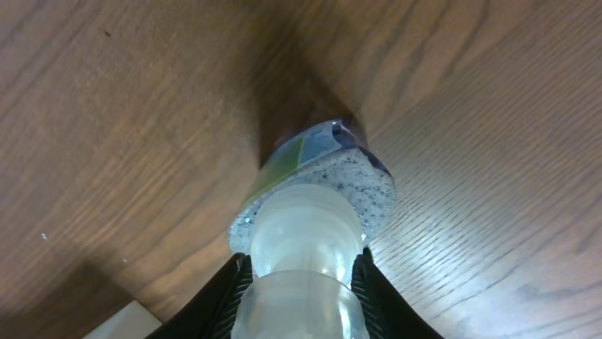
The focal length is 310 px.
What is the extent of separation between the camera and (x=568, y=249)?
0.24 metres

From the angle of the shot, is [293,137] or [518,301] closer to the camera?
[293,137]

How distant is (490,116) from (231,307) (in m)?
0.21

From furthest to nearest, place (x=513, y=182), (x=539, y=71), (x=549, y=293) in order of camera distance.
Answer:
(x=549, y=293) > (x=513, y=182) > (x=539, y=71)

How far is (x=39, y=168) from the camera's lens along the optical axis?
241 millimetres

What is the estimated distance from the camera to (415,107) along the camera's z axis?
21.0 cm

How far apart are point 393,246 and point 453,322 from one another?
0.10 m

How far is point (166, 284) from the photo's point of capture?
27.1 cm

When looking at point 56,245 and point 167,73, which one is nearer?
point 167,73

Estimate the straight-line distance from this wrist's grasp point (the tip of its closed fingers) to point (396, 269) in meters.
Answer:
0.18

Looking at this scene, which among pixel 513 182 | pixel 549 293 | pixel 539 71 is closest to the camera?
pixel 539 71

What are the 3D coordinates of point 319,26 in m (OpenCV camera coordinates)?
(0.014, -0.092, 0.197)

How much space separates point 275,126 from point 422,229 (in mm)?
140

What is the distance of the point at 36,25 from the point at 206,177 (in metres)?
0.15

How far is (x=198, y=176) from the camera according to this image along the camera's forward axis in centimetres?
23.6

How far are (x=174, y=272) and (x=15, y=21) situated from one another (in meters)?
0.22

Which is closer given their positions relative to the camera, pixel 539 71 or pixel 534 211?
pixel 539 71

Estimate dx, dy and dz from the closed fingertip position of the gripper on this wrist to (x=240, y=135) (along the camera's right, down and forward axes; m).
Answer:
(-0.042, -0.059, 0.129)

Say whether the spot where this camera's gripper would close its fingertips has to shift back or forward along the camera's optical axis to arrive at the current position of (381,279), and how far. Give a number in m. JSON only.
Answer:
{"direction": "back", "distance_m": 0.017}

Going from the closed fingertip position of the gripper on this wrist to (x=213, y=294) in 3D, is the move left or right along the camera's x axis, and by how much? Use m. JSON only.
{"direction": "left", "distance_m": 0.020}

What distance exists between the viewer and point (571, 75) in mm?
198

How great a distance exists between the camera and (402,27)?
0.638 feet

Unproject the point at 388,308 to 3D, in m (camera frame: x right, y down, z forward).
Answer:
(0.019, 0.029, 0.064)

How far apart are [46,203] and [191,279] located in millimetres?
135

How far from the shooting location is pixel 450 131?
0.701 ft

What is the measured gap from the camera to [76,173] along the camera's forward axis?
24.1 cm

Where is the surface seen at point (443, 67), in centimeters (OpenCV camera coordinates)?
(9.6, -6.7, 20.1)
